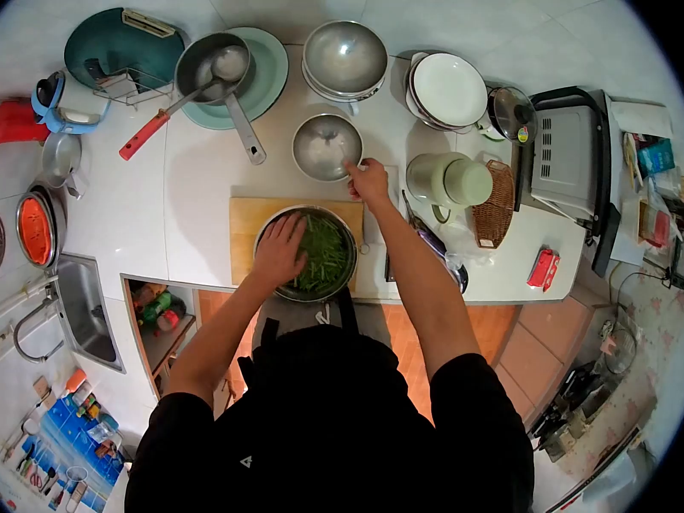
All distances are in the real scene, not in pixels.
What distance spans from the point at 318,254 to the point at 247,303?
221 mm

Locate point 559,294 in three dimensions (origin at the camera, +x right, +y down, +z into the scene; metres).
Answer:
(0.933, 0.157, 0.824)

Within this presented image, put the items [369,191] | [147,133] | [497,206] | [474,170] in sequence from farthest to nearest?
[497,206]
[369,191]
[474,170]
[147,133]

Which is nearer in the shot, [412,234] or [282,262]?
[412,234]

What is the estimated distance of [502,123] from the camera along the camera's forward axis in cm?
60.2

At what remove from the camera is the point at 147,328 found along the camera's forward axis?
110.4cm

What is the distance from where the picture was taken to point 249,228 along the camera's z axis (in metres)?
0.63

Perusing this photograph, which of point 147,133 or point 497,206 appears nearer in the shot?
point 147,133

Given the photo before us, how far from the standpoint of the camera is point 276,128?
1.832 ft

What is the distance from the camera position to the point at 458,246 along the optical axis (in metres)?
0.64

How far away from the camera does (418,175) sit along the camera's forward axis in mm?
631

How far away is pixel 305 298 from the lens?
25.92 inches

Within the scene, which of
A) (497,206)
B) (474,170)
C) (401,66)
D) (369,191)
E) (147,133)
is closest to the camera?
(147,133)

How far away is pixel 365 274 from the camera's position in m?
0.71

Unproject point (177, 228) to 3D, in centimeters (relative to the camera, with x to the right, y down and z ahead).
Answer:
(-45.3, -7.8, 62.5)

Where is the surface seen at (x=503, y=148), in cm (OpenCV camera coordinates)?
(50.8, -32.7, 65.2)

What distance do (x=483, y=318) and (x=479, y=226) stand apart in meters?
1.28

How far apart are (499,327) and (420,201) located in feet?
4.91

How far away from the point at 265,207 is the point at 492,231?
2.125 feet

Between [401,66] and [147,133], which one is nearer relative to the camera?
[147,133]

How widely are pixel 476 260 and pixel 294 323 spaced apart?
0.56 m

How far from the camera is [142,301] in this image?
115.6 centimetres

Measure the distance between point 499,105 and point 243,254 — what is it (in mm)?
867
